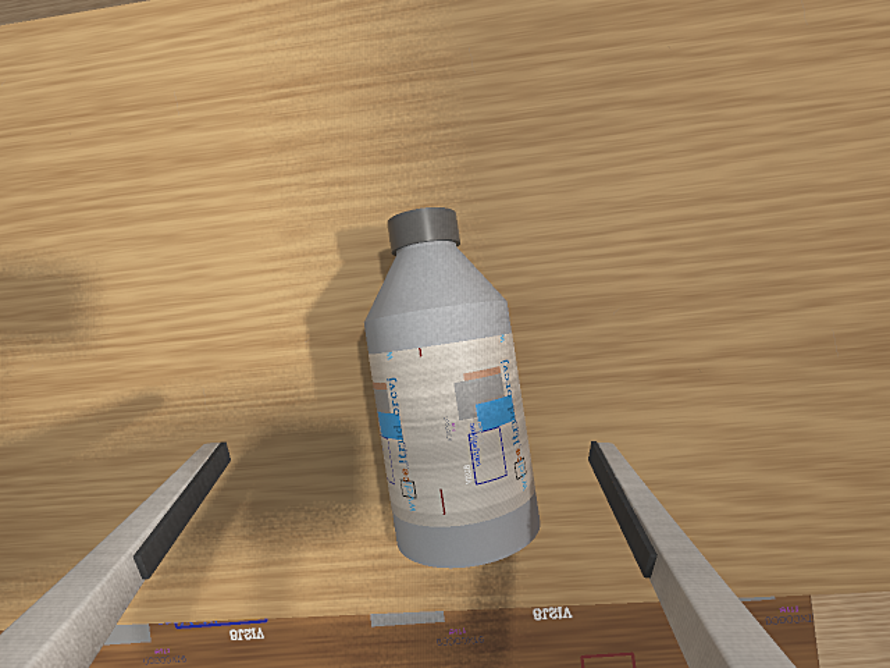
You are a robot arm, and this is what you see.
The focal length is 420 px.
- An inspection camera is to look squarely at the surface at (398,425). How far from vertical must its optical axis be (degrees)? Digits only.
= 36
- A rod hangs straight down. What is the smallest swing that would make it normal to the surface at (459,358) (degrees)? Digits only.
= 16
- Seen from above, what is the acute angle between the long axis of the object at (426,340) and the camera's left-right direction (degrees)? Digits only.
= 81
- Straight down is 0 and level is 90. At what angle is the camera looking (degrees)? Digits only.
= 4
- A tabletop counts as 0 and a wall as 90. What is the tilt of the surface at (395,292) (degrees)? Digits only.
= 44
